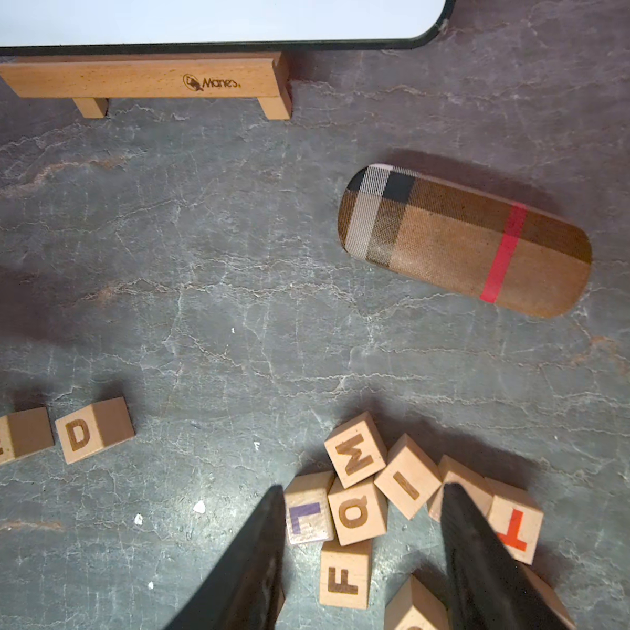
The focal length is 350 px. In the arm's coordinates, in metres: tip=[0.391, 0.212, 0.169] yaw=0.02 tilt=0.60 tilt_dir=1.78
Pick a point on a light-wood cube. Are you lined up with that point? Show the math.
Light-wood cube: pixel (357, 451)
Spot straight below the gripper: (391, 416)
Offset right in the image ~ -0.020 m
Offset up in the image ~ -0.016 m
Image right, in the arm's axes = (cos(yaw), sin(yaw)) = (cos(0.02), sin(0.02)) = (1.000, 0.020)
Image up, in the arm's axes = (-sin(yaw), cos(yaw)) = (-0.020, 1.000)
Move = offset right * image right + offset up * image up = -0.020 * (1.000, 0.020) + (-0.016) * (-0.020, 1.000) = (-0.020, -0.016) m
New position = tip + move = (0.391, 0.212) + (-0.020, -0.016) = (0.371, 0.196) m
Distance to move = sqrt((-0.020)**2 + (-0.016)**2) = 0.026 m
Lined up (within 0.02 m)? 0.026 >= 0.02, so no
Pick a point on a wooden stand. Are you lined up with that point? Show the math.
Wooden stand: pixel (214, 75)
Spot straight below the gripper: (391, 416)
Offset right in the image ~ -0.108 m
Offset up in the image ~ 0.204 m
Image right, in the arm's axes = (cos(yaw), sin(yaw)) = (cos(0.02), sin(0.02)) = (1.000, 0.020)
Image up, in the arm's axes = (-sin(yaw), cos(yaw)) = (-0.020, 1.000)
Move = offset right * image right + offset up * image up = -0.108 * (1.000, 0.020) + 0.204 * (-0.020, 1.000) = (-0.112, 0.202) m
New position = tip + move = (0.391, 0.212) + (-0.112, 0.202) = (0.279, 0.414) m
Distance to move = sqrt((-0.112)**2 + 0.202**2) = 0.231 m
Lined up (within 0.02 m)? 0.231 >= 0.02, so no
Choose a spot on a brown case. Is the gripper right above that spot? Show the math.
Brown case: pixel (462, 239)
Spot straight below the gripper: (391, 416)
Offset right in the image ~ 0.046 m
Offset up in the image ~ 0.106 m
Image right, in the arm's axes = (cos(yaw), sin(yaw)) = (cos(0.02), sin(0.02)) = (1.000, 0.020)
Image up, in the arm's axes = (-sin(yaw), cos(yaw)) = (-0.020, 1.000)
Move = offset right * image right + offset up * image up = 0.046 * (1.000, 0.020) + 0.106 * (-0.020, 1.000) = (0.044, 0.107) m
New position = tip + move = (0.391, 0.212) + (0.044, 0.107) = (0.435, 0.319) m
Distance to move = sqrt(0.044**2 + 0.107**2) = 0.116 m
Lined up (within 0.02 m)? 0.116 >= 0.02, so no
